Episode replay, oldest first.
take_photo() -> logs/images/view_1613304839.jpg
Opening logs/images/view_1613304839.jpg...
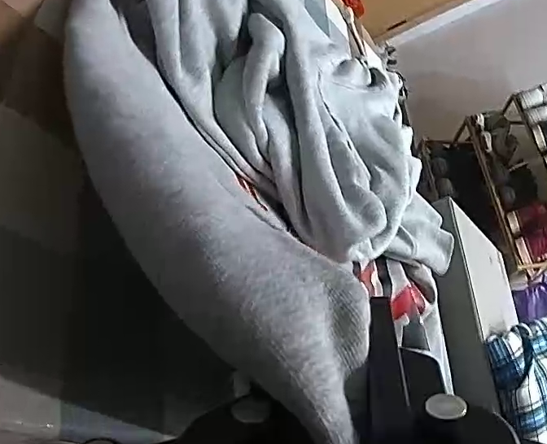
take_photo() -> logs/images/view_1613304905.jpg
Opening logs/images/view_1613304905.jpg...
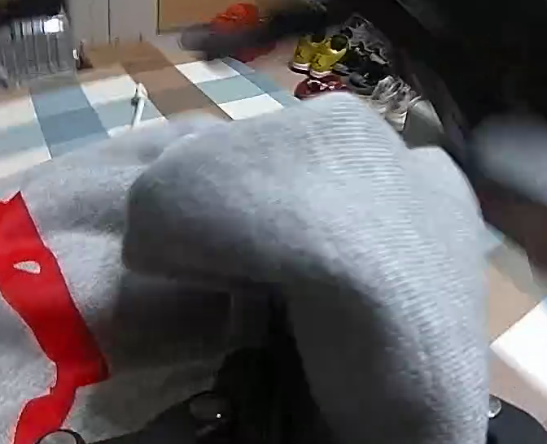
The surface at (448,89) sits 0.138 m from the camera.
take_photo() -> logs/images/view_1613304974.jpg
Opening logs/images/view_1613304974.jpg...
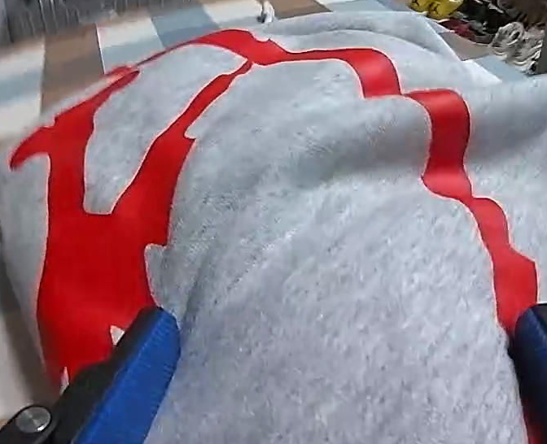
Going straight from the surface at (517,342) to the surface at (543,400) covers 0.017 m.
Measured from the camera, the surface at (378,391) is 0.093 m away.
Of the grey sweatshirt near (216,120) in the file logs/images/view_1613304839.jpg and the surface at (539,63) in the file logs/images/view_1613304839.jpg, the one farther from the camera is the surface at (539,63) in the file logs/images/view_1613304839.jpg.
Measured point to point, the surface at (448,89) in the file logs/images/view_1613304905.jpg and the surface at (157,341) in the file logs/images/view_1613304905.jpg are 0.106 m apart.
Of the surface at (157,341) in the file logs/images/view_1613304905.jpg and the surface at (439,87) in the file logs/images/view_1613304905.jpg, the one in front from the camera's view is the surface at (157,341) in the file logs/images/view_1613304905.jpg.
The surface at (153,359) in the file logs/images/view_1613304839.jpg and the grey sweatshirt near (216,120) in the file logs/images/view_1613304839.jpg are 0.160 m apart.
